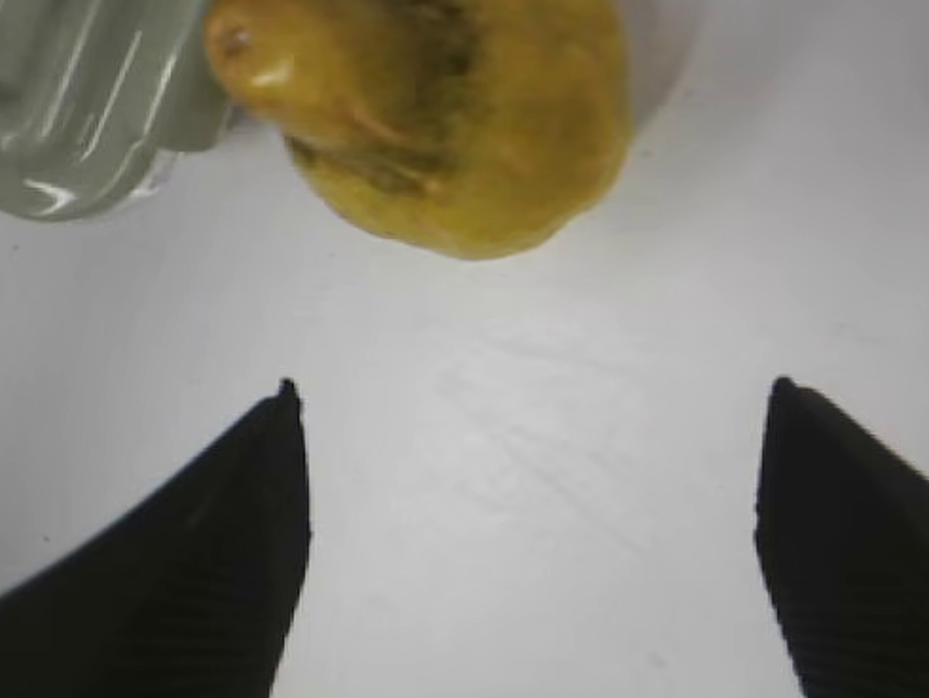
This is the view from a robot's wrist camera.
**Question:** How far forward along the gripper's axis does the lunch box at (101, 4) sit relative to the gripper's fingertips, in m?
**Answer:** 0.090 metres

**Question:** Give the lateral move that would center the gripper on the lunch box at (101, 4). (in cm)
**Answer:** Left: 8.2 centimetres

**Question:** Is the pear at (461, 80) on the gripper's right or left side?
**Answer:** Left

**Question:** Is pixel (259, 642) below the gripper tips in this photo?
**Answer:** Yes

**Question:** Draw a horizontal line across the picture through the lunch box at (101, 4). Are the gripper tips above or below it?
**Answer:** Below

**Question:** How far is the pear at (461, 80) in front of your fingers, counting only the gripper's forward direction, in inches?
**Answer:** 2.6 inches

